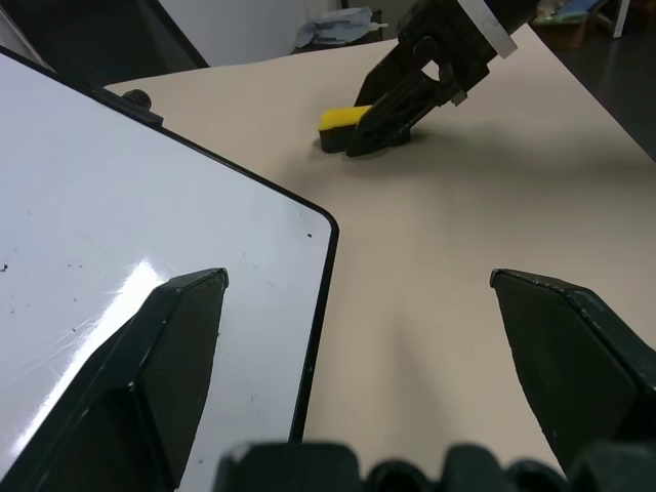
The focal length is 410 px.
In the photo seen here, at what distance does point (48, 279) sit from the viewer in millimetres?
131

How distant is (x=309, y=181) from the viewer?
0.281 m

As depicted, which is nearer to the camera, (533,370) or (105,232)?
(533,370)

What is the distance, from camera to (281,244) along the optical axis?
190mm

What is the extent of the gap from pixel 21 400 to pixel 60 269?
0.044m

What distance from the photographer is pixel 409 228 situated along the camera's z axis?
0.228 m

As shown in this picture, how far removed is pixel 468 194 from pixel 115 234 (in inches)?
7.48

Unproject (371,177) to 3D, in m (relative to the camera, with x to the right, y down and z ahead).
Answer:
(0.029, -0.047, 0.273)

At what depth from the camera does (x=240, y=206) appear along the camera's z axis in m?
0.195

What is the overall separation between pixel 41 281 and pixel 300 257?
3.97 inches

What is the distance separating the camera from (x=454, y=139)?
290mm

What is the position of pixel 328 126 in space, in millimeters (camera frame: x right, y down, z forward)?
(0, -89, 294)

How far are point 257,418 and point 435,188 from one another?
176 mm

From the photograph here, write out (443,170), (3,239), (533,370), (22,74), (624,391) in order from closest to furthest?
(624,391), (533,370), (3,239), (22,74), (443,170)

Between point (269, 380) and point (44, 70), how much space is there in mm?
182

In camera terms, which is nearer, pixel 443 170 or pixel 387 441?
pixel 387 441

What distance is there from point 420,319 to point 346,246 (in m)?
0.063

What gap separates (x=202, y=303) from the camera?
0.085 metres

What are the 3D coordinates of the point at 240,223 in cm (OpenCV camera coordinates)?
(-4.1, -1.1, 18.7)

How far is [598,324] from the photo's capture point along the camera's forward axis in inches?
2.65

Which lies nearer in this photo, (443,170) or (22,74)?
(22,74)

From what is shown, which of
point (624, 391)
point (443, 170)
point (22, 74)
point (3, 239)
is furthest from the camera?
point (443, 170)

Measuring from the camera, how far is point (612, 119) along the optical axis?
280 mm
